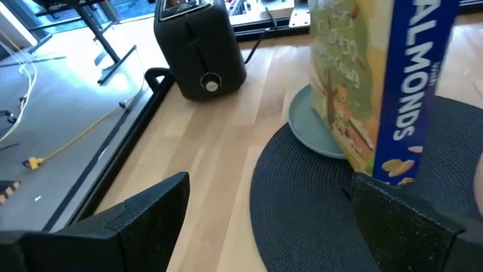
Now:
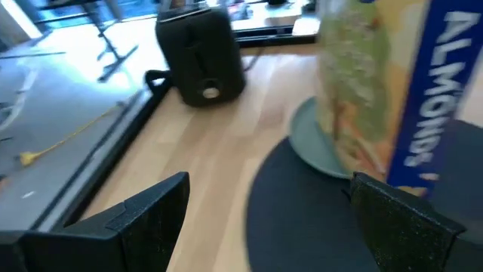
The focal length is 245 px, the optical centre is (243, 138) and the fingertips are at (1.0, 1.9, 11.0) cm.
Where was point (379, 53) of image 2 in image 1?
[361, 38]
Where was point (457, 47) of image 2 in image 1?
[424, 29]
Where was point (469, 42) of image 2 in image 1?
[434, 23]
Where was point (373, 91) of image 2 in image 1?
[359, 73]
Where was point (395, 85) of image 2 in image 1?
[376, 65]
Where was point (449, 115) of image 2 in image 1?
[424, 89]
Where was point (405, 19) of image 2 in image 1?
[379, 5]
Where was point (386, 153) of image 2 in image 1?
[374, 130]
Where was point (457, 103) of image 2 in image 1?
[435, 79]
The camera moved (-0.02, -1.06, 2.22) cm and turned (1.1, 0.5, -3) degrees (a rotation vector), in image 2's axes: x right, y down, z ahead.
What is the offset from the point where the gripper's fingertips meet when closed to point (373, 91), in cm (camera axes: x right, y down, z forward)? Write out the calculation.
Same point in image 1: (359, 73)
Lens distortion: small
Corrected for the turn = (359, 73) rotated by (-1.1, -0.5, 3) degrees = (359, 84)
Shift in x = 359 - 373 = -14 px
Pixels from centre = 359 - 243 = 116 px
Depth = (focal length × move right - pixels from centre × move ahead) / shift = (245 × (-0.02) - 116 × 2.22) / (-14) = (-4.9 - 257.52) / (-14) = -262.42 / (-14) = 18.7 cm
Right of the camera = (x - centre x) × depth / focal length = (373 - 243) × 18.7 / 245 = 9.9 cm
Down from the camera = (y - centre y) × depth / focal length = (91 - 138) × 18.7 / 245 = -3.6 cm
Offset = (right, down, depth) - fingertips = (9.9, -3.6, 18.7) - (1.0, 1.9, 11.0) = (8.9, -5.5, 7.7) cm
Between the fingers? no
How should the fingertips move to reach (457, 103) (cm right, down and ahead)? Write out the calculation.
Same point in image 1: (435, 79)
Lens distortion: small
Corrected for the turn = (435, 79) rotated by (-1.1, -0.5, 3) degrees = (433, 94)
Shift in x = 433 - 457 = -24 px
Pixels from centre = 433 - 243 = 190 px
Depth = (focal length × move right - pixels from centre × move ahead) / shift = (245 × (-0.02) - 190 × 2.22) / (-24) = (-4.9 - 421.8) / (-24) = -426.7 / (-24) = 17.8 cm
Right of the camera ≈ 15.8 cm
Down from the camera ≈ -2.6 cm
Offset = (right, down, depth) - fingertips = (15.8, -2.6, 17.8) - (1.0, 1.9, 11.0) = (14.8, -4.5, 6.8) cm
Between the fingers? no
